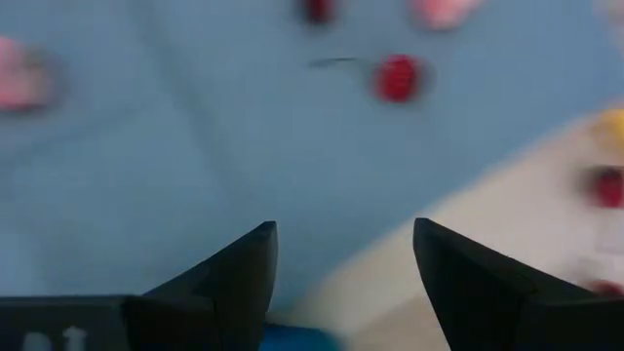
point [381, 206] observed depth ... 17.3 centimetres
point [473, 161] range from camera ... 17.8 centimetres
point [120, 97] depth ... 15.6 centimetres
line length point [381, 206] to point [510, 99] ... 9.6 centimetres
point [510, 99] z distance from camera ... 17.9 centimetres
point [19, 55] depth (from camera) ... 15.0 centimetres
